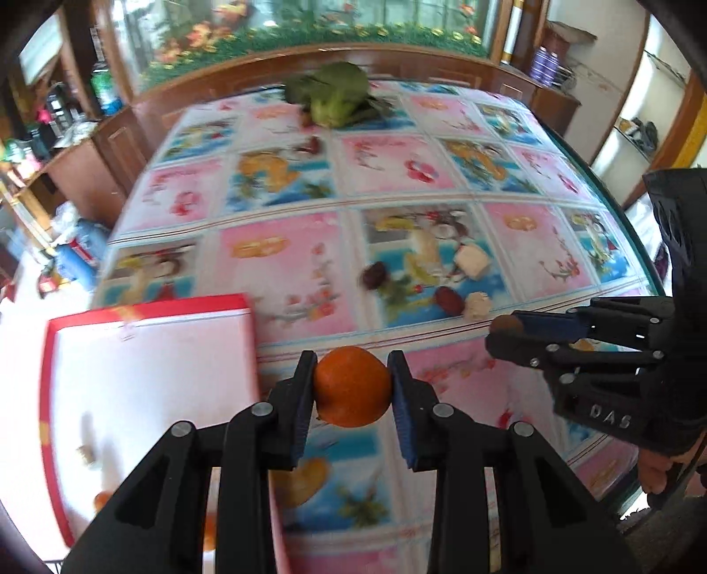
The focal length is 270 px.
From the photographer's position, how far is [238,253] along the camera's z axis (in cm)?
24.1

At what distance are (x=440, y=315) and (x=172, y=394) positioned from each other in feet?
0.742

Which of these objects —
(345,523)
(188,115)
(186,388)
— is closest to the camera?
(345,523)

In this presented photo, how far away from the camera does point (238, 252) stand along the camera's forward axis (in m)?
0.241

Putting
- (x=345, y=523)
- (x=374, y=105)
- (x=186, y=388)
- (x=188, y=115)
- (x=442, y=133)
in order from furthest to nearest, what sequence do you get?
(x=188, y=115)
(x=442, y=133)
(x=374, y=105)
(x=186, y=388)
(x=345, y=523)

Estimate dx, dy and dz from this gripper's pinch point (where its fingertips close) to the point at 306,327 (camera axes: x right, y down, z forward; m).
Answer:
(-0.034, -0.007, 0.078)

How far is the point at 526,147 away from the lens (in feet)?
1.204

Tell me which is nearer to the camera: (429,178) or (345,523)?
(345,523)

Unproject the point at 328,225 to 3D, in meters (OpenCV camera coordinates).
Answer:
(-0.021, -0.064, 0.257)

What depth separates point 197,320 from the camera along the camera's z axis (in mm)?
201

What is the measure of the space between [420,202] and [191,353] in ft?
0.864

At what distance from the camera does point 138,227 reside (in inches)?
9.92

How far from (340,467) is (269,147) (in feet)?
1.239

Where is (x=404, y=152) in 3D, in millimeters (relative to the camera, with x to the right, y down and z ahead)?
(70, -183, 321)

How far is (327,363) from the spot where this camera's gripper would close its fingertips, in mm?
32

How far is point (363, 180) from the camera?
0.952 feet

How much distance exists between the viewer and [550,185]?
0.316m

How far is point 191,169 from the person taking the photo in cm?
30.8

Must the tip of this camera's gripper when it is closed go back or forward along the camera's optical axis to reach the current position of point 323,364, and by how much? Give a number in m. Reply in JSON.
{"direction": "back", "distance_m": 0.030}

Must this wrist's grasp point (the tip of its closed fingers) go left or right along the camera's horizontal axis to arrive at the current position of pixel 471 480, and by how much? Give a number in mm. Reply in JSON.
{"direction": "right", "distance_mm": 29}

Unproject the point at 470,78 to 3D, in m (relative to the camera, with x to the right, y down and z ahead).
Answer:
(0.607, -1.076, 0.960)

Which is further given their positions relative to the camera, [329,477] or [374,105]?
[374,105]

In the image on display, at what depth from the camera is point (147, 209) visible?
26.7 cm

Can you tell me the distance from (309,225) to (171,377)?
0.615 ft

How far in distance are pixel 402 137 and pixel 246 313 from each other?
318mm

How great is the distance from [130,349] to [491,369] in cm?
31.0
